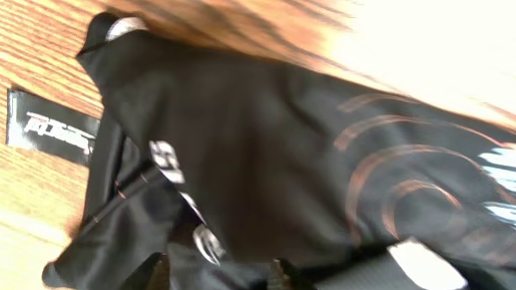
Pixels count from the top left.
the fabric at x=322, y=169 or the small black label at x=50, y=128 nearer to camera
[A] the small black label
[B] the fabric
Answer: [B] the fabric
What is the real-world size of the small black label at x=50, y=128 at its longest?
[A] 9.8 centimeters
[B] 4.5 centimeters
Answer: [B] 4.5 centimeters
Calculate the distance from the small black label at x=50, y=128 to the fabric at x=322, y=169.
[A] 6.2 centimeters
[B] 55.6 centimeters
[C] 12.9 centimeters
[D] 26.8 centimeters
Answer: [C] 12.9 centimeters
